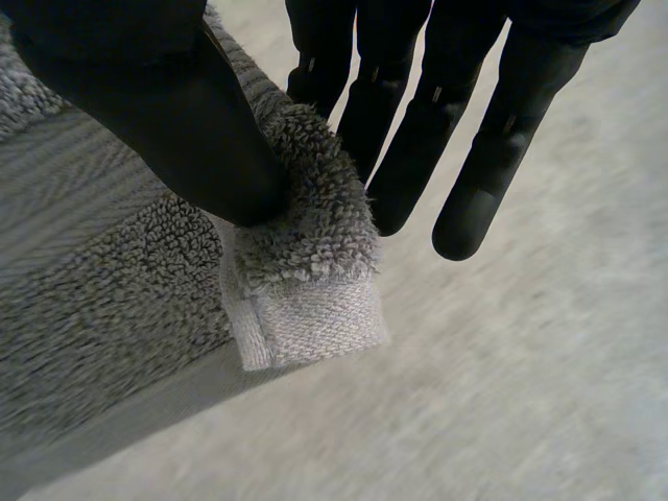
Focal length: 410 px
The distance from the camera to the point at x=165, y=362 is 50.8cm.
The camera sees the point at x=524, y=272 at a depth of 66.9cm.
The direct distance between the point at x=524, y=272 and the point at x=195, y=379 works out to 52.5cm.
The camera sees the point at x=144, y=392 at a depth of 50.3cm.
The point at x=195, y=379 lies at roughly 52.0cm from the camera.
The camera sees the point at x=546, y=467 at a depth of 67.8cm.
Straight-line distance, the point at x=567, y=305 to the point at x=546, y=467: 27.2cm.
